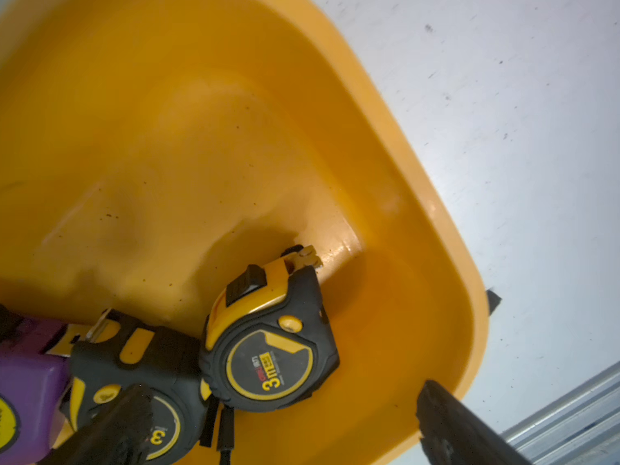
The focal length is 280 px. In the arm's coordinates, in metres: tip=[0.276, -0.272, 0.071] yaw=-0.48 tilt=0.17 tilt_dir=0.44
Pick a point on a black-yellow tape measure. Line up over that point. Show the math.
Black-yellow tape measure: pixel (269, 356)
Going straight down, the gripper lands at: (279, 345)
Error right in the picture ≈ -0.004 m
Error up in the picture ≈ -0.005 m
Picture right, in the arm's axes = (cos(yaw), sin(yaw)) = (cos(-0.48), sin(-0.48)) = (0.887, -0.462)
Picture up, in the arm's axes = (-sin(yaw), cos(yaw)) = (0.462, 0.887)
Move = error right · picture right + error up · picture up = -0.004 · (0.887, -0.462) + (-0.005) · (0.462, 0.887) = (-0.006, -0.003) m
Goal = tip + move = (0.276, -0.272) + (-0.006, -0.003) = (0.270, -0.275) m
Distance to move = √((-0.006)² + (-0.003)²) = 0.007 m
Lined up already (within 0.02 m)? 0.007 < 0.02, so yes
